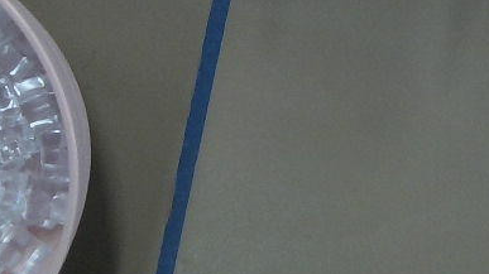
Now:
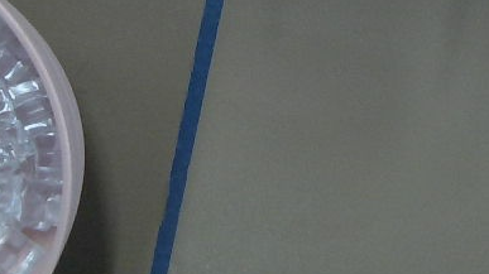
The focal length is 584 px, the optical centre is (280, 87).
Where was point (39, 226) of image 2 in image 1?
[45, 224]
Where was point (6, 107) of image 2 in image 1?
[12, 104]
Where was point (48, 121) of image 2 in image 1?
[54, 118]
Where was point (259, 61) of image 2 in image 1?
[267, 57]
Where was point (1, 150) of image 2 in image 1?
[7, 148]
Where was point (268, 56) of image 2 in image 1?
[276, 52]
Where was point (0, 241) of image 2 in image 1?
[5, 239]
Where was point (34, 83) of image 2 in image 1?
[40, 80]
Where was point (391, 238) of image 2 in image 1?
[400, 236]
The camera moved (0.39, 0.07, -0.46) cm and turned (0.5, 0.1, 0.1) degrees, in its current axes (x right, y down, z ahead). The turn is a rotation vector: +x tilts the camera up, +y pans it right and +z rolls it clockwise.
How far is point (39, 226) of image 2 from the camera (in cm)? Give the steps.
In image 1: (45, 224)
Lens distortion: small
Corrected for the turn = (45, 224) rotated by (-0.5, -0.1, -0.1) degrees = (44, 230)
Parallax in x = 44 - 39 = 5 px, too small to triangulate
Estimated depth ≈ 29.0 cm
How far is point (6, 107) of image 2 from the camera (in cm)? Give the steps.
In image 1: (12, 104)
Lens distortion: small
Corrected for the turn = (12, 104) rotated by (-0.5, -0.1, -0.1) degrees = (11, 110)
Parallax in x = 11 - 6 = 5 px, too small to triangulate
Estimated depth ≈ 27.8 cm
